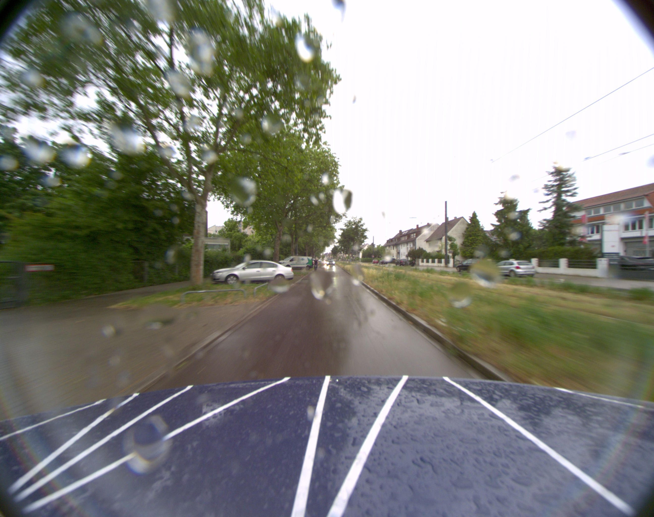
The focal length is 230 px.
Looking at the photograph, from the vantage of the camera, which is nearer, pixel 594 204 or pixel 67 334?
pixel 67 334

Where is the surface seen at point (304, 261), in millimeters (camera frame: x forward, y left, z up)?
(32585, 3346, -70)

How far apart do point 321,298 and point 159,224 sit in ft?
31.2

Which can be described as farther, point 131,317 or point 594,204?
point 594,204

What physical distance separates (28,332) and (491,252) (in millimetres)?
36365

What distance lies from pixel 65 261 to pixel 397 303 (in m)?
11.2

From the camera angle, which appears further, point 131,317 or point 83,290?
point 83,290

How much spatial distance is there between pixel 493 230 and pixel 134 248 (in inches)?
1401

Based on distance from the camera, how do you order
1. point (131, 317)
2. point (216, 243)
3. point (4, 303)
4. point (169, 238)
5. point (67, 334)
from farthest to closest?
1. point (216, 243)
2. point (169, 238)
3. point (4, 303)
4. point (131, 317)
5. point (67, 334)

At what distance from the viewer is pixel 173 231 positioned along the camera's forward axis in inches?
471

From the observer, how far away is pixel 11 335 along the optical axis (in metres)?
4.79

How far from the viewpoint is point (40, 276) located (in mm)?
7167

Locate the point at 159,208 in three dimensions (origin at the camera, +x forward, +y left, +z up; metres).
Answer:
(10.09, 7.43, 2.32)

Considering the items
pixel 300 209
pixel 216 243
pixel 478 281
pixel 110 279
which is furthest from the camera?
pixel 216 243

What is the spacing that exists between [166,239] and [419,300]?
1296 cm

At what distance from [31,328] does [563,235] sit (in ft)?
114

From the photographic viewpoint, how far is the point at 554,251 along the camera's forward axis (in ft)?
70.2

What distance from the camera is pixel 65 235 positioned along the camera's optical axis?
812cm

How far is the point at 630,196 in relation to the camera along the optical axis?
117ft

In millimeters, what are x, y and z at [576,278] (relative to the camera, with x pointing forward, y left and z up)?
(17846, -19316, -1369)

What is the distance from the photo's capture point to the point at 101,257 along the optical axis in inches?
360

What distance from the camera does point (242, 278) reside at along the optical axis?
12728 millimetres

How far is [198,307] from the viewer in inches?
292
